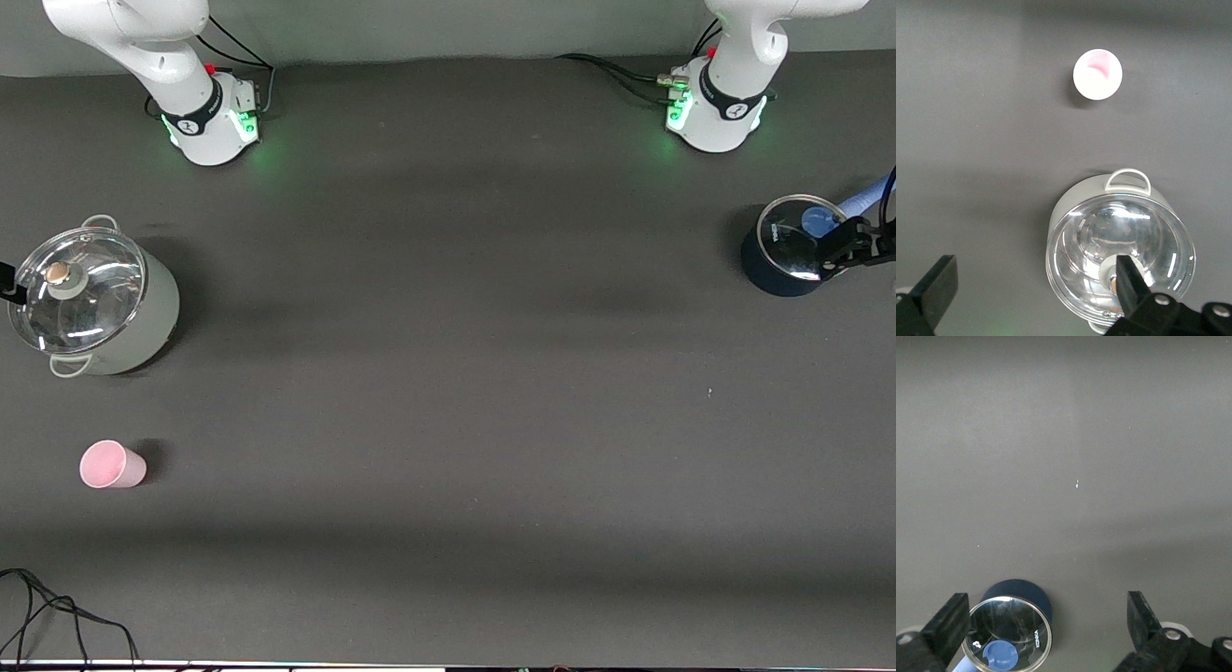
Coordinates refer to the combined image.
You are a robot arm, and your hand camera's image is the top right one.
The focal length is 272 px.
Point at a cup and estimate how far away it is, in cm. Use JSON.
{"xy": [1097, 74], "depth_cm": 50.1}
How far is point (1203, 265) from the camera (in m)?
0.57
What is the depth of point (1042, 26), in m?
0.50
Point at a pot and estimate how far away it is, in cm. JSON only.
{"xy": [1120, 249], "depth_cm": 55.0}
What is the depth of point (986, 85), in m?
0.53
